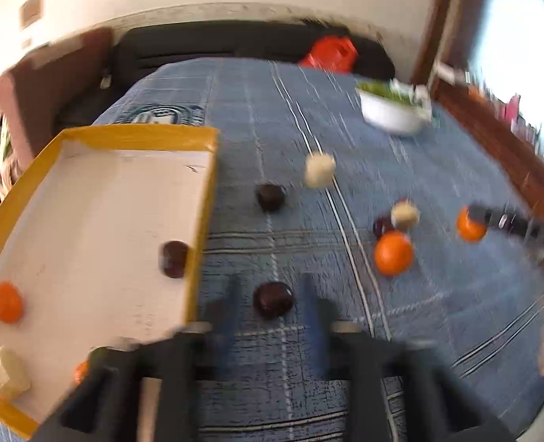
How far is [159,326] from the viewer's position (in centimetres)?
14.7

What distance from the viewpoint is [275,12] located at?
118.3cm

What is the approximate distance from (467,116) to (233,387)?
1.446m

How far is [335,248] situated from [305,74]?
542mm

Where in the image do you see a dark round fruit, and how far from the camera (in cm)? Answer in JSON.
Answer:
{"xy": [274, 299], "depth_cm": 16.0}

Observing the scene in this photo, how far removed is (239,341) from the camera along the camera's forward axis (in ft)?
0.505

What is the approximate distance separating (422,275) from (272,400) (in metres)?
0.180

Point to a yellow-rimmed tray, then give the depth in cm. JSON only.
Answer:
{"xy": [85, 135], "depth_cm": 23.4}

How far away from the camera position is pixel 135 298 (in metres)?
0.157

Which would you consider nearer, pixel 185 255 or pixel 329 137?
pixel 185 255

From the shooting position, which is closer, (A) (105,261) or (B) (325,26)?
(A) (105,261)

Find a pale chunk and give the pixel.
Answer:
(6,373)

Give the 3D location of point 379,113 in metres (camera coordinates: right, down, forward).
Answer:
(0.183, -0.182, 0.356)

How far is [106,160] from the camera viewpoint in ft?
0.815

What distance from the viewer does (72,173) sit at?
0.733 feet

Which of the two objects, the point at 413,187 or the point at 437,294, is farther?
the point at 413,187

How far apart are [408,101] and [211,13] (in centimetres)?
152.2

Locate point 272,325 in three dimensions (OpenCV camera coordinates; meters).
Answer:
(0.001, 0.076, 0.165)

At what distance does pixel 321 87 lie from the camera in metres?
0.514

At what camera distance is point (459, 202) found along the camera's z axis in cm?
29.4
